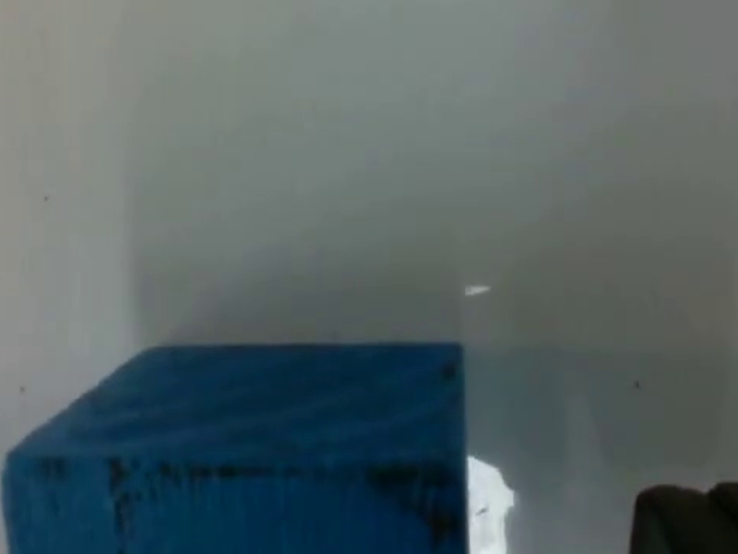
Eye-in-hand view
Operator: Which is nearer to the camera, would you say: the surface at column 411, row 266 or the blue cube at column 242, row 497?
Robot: The blue cube at column 242, row 497 is closer.
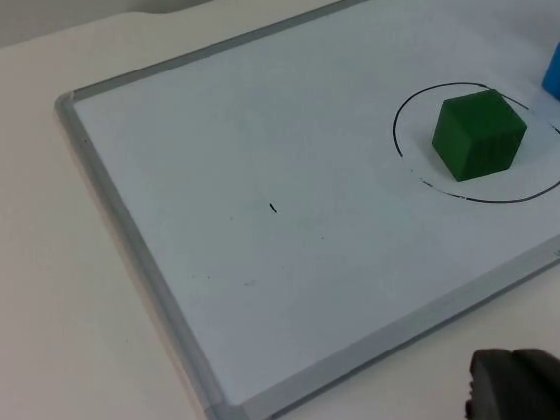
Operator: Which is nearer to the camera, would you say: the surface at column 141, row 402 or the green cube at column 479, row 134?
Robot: The surface at column 141, row 402 is closer.
